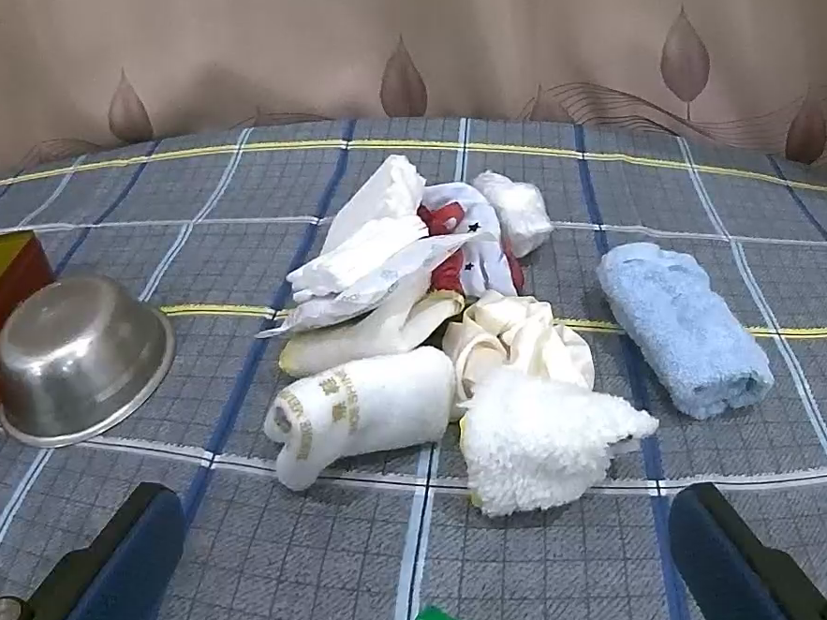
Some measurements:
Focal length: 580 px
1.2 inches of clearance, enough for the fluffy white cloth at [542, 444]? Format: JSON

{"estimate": false}

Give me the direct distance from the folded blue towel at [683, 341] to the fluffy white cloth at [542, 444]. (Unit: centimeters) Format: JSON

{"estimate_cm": 10.9}

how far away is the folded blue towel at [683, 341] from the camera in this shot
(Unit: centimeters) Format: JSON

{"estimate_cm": 26.7}

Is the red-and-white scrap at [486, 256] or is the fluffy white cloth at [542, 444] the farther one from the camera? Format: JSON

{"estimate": "red-and-white scrap"}

